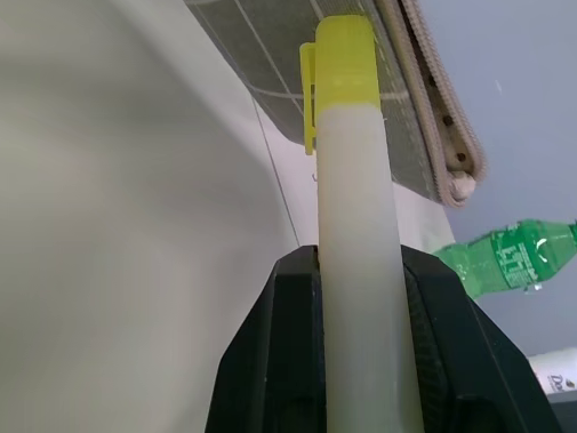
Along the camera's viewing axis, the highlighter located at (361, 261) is 3 in out.
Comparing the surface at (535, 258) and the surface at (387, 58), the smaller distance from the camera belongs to the surface at (387, 58).
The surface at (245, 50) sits 6 in from the camera.
